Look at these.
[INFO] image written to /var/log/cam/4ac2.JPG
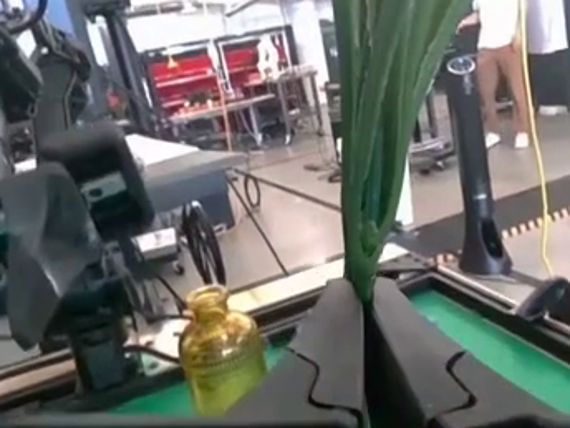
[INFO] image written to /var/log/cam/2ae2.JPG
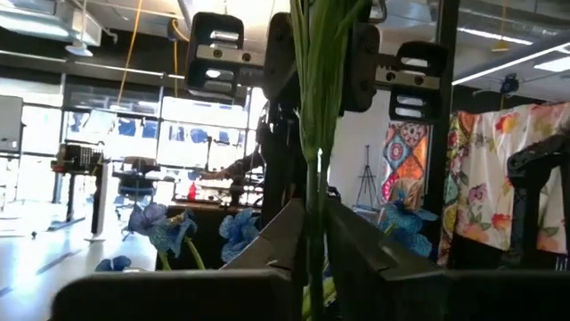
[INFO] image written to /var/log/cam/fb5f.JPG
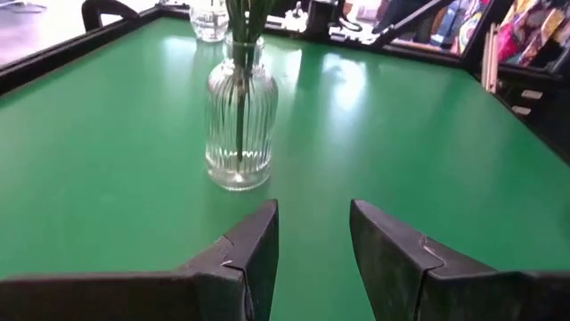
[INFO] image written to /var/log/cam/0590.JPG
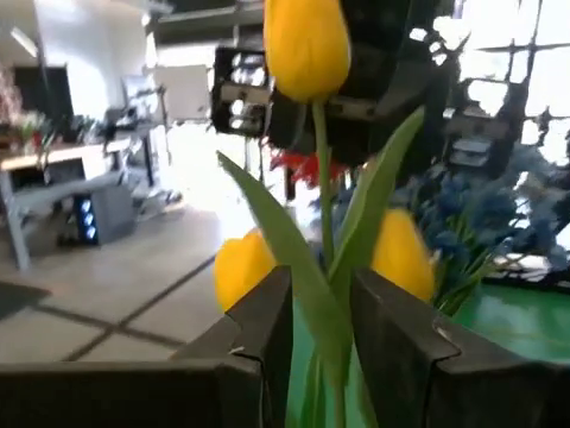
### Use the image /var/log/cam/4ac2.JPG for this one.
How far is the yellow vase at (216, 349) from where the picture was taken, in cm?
41.6 cm.

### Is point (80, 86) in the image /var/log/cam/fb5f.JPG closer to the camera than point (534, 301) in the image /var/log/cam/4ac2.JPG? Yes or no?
Yes.

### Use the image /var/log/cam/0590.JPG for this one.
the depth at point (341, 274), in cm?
15.2 cm.

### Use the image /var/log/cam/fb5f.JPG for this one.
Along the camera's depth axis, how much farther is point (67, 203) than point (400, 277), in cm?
16.4 cm.

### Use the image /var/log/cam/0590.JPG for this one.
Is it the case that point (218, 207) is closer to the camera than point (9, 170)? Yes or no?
No.

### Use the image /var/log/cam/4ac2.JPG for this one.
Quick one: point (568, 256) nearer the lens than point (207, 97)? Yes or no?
Yes.

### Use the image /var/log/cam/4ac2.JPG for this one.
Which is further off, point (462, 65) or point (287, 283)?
Point (462, 65).

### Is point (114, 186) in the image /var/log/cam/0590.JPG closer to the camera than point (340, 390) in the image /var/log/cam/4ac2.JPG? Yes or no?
No.

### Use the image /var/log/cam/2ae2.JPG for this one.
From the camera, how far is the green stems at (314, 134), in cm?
10.5 cm.

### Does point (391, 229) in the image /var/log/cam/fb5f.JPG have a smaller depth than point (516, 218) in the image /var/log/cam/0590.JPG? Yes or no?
Yes.

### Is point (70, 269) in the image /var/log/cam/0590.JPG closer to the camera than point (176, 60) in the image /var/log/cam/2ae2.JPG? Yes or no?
Yes.

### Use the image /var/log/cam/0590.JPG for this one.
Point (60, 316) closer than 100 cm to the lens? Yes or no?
No.

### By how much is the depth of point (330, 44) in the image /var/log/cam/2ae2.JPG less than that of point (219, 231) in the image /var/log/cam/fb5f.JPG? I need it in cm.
12.7 cm.

